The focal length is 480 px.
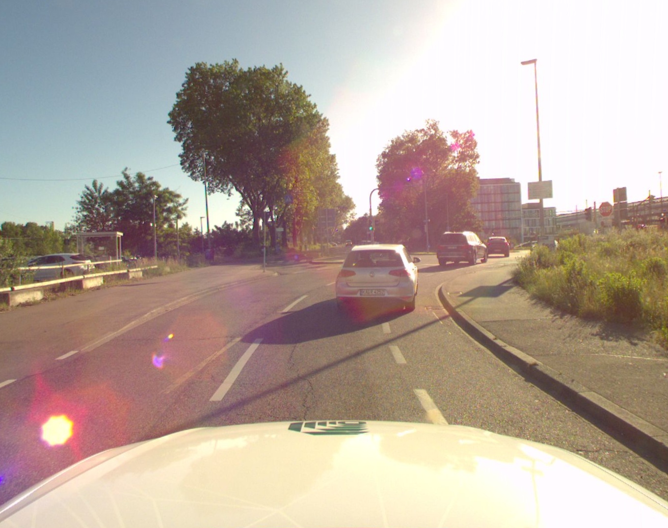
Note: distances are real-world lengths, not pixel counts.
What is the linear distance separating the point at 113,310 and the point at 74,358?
4.73 meters

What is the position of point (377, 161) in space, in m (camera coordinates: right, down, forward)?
(6.73, -16.17, 75.35)

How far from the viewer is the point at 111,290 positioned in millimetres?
16082

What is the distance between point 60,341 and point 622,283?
386 inches

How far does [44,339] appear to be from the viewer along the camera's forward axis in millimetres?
8297

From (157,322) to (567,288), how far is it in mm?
8242

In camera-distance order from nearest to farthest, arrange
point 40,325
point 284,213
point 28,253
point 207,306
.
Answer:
point 40,325 < point 207,306 < point 28,253 < point 284,213

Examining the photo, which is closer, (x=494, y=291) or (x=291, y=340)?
(x=291, y=340)

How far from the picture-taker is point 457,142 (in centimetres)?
7797

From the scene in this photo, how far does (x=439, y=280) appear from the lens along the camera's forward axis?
17.3 m

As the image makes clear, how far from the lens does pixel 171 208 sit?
3340 cm

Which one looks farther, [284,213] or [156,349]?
[284,213]

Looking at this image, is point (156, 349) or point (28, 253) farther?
point (28, 253)

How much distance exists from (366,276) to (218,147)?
4470 cm

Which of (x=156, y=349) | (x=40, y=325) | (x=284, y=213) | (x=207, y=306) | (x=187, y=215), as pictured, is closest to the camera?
(x=156, y=349)

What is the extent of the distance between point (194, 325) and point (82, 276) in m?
13.6

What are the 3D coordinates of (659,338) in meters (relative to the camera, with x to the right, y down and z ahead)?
(4.24, 0.95, 6.42)

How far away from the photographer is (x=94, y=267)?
21.2 meters

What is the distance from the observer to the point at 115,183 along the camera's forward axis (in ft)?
102

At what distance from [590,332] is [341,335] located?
3.72 m

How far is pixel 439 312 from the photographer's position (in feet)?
33.4

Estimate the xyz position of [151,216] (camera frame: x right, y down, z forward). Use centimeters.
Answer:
(-1274, -324, 3248)

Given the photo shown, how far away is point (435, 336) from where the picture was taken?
7708 mm
